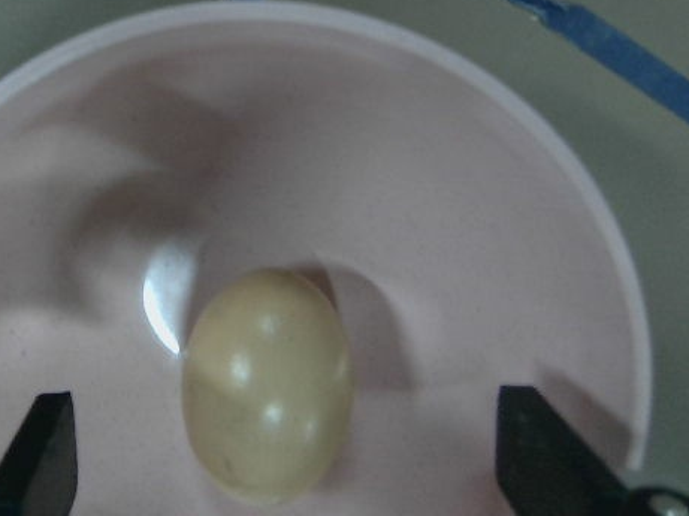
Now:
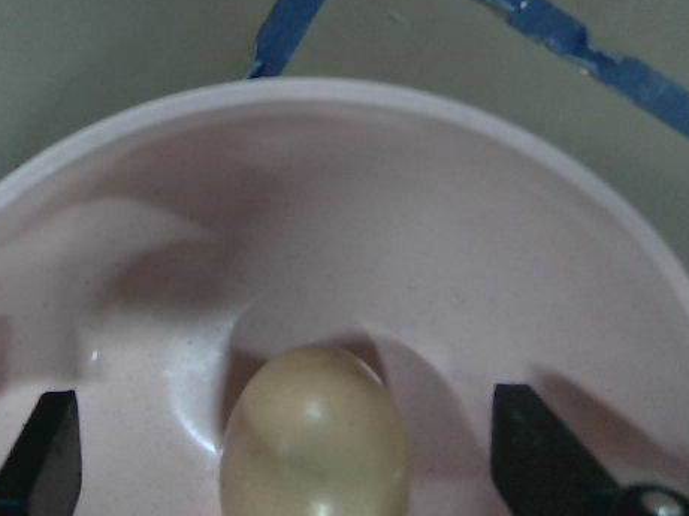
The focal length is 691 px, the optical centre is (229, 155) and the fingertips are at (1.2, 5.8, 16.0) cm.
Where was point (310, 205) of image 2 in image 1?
[275, 136]
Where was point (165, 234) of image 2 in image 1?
[136, 164]
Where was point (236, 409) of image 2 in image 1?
[197, 331]
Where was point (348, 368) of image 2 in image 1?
[301, 294]
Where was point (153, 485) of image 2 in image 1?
[130, 392]
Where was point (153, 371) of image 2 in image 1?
[129, 290]
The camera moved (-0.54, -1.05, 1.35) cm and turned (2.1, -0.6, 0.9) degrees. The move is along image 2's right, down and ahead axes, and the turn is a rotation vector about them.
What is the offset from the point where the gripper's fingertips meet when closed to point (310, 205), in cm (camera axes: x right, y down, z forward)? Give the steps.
Match in image 1: (275, 136)
Lens distortion: small
Corrected for the turn = (275, 136) rotated by (-2.1, 0.6, -0.9) degrees = (282, 161)
Parallax in y = 161 - 205 = -44 px
Pixels from centre = 161 - 155 = 6 px
Depth = (focal length * move down - pixels from centre * move ahead) / parallax = (691 * (-1.05) - 6 * 1.35) / (-44) = (-725.55 - 8.1) / (-44) = -733.65 / (-44) = 16.7 cm
Right of the camera = (x - centre x) * depth / focal length = (310 - 229) * 16.7 / 691 = 2.0 cm
Down from the camera = (y - centre y) * depth / focal length = (205 - 155) * 16.7 / 691 = 1.2 cm
Offset = (right, down, depth) - fingertips = (2.0, 1.2, 16.7) - (1.2, 5.8, 16.0) = (0.8, -4.6, 0.7) cm
Between the fingers? no
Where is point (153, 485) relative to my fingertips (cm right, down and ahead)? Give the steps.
Match in image 1: (130, 392)
Lens distortion: small
Corrected for the turn = (130, 392) rotated by (-2.1, 0.6, -0.9) degrees = (140, 422)
Parallax in y = 422 - 485 = -63 px
Pixels from centre = 422 - 155 = 267 px
Depth = (focal length * move down - pixels from centre * move ahead) / parallax = (691 * (-1.05) - 267 * 1.35) / (-63) = (-725.55 - 360.45) / (-63) = -1086 / (-63) = 17.2 cm
Right of the camera = (x - centre x) * depth / focal length = (153 - 229) * 17.2 / 691 = -1.9 cm
Down from the camera = (y - centre y) * depth / focal length = (485 - 155) * 17.2 / 691 = 8.2 cm
Offset = (right, down, depth) - fingertips = (-1.9, 8.2, 17.2) - (1.2, 5.8, 16.0) = (-3.1, 2.4, 1.2) cm
Between the fingers? no
